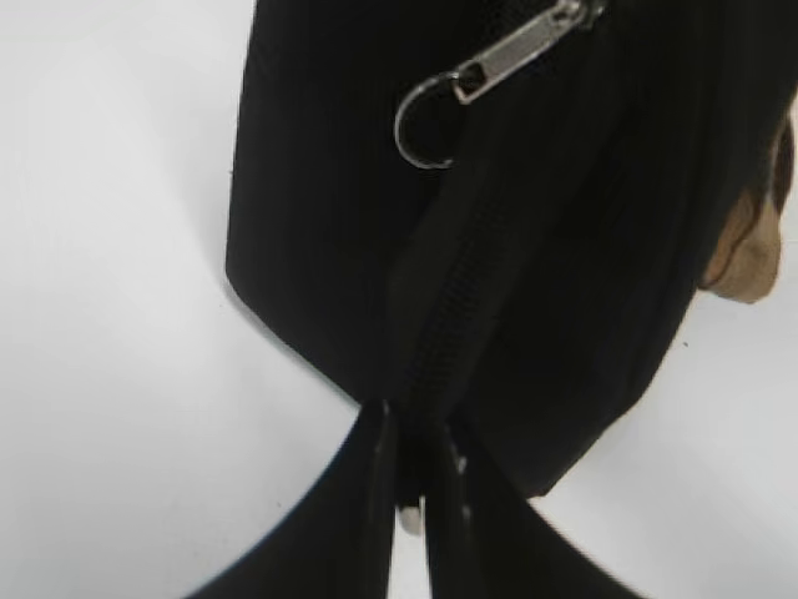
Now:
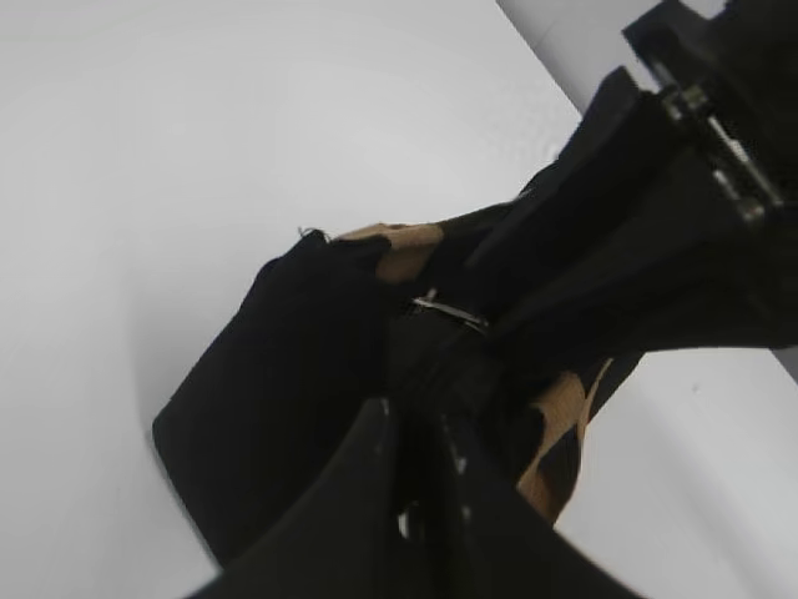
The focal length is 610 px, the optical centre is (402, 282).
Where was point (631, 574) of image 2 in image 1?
out of view
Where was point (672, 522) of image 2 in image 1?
out of view
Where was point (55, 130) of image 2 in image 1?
out of view
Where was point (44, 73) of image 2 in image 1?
out of view
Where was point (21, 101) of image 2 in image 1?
out of view
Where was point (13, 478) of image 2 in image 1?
out of view
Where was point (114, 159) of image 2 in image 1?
out of view
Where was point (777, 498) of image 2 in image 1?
out of view
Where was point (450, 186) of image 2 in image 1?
out of view
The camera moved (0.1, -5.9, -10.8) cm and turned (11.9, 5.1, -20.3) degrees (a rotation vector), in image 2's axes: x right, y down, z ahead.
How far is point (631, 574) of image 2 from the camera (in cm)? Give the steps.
Match in image 1: out of view, so can't triangulate
Depth by eye ≈ 38.2 cm
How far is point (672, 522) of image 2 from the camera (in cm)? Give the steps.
Match in image 1: out of view, so can't triangulate
Depth by eye ≈ 42.3 cm
